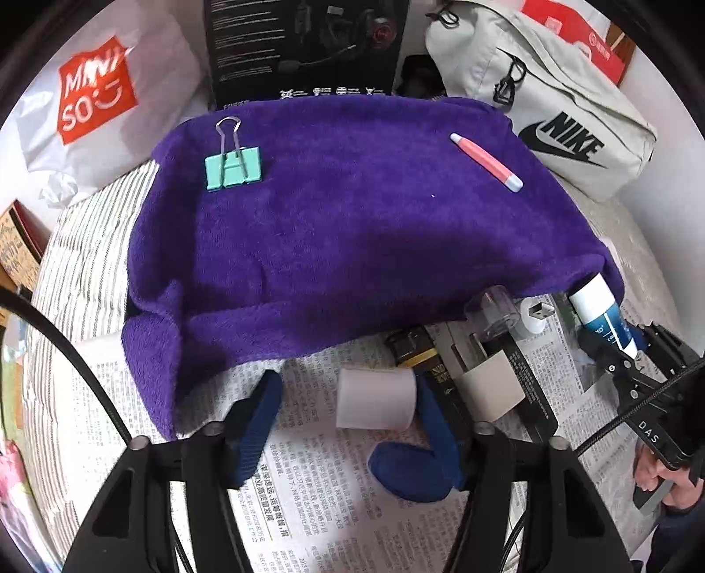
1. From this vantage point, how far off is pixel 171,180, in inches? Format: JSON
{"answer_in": 5.6}
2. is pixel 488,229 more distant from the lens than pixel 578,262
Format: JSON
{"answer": true}
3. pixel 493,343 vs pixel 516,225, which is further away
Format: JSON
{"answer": "pixel 516,225"}
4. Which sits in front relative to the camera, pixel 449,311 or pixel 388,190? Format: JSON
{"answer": "pixel 449,311"}
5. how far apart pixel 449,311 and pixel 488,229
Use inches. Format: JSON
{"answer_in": 3.6}
